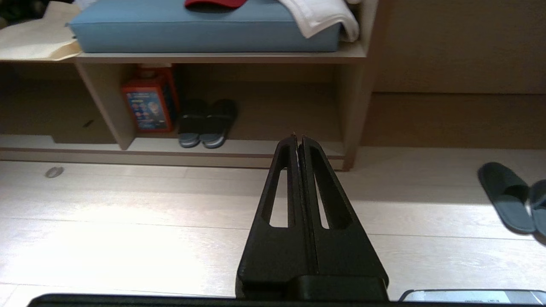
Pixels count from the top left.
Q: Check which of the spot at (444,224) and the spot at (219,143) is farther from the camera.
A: the spot at (219,143)
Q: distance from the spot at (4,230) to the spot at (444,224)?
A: 1358 millimeters
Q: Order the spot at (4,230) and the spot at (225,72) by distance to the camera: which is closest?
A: the spot at (4,230)
